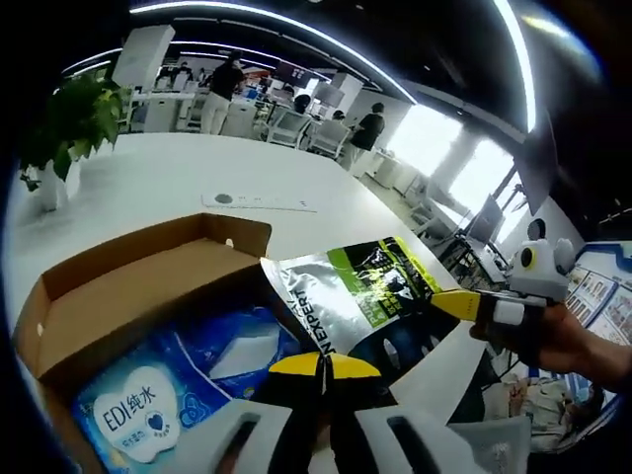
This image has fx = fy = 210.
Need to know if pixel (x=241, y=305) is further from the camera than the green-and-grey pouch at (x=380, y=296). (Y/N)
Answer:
Y
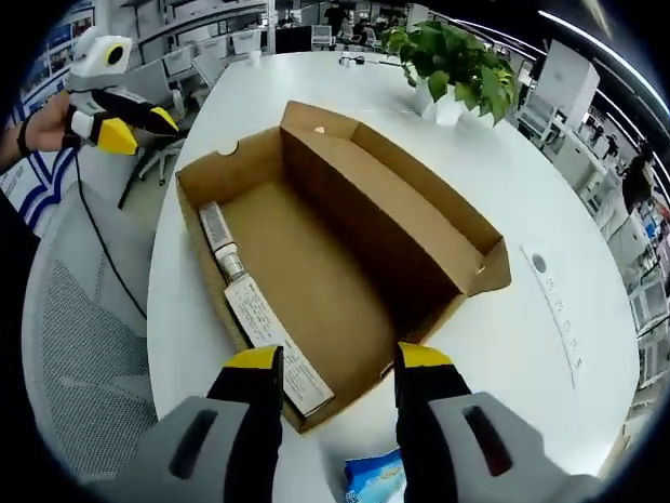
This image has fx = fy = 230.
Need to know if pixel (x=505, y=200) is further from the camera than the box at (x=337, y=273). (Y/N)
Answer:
Y
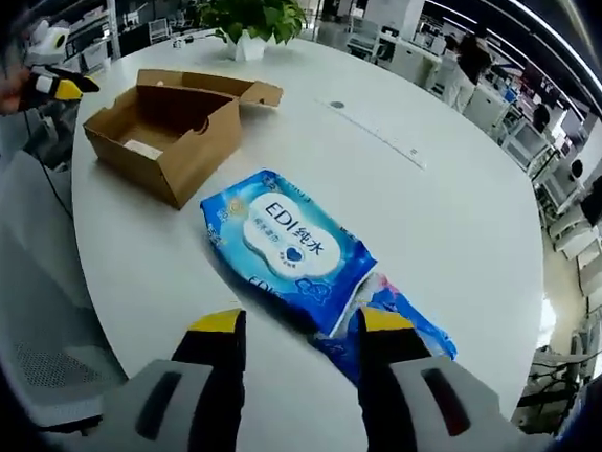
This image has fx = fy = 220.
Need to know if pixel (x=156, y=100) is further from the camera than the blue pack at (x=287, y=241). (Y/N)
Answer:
Y
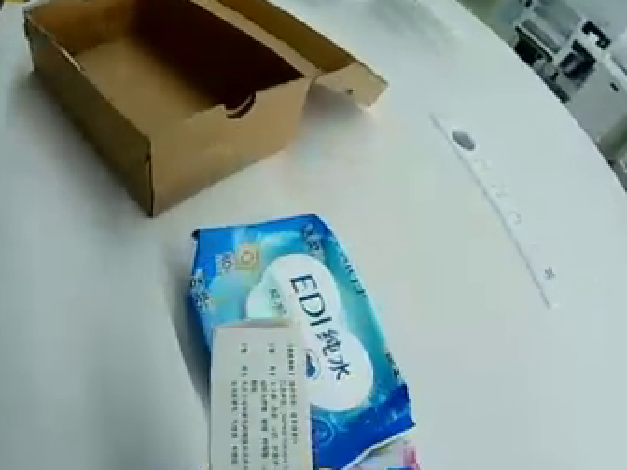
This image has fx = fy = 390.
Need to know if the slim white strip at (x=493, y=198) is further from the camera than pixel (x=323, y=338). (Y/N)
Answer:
Y
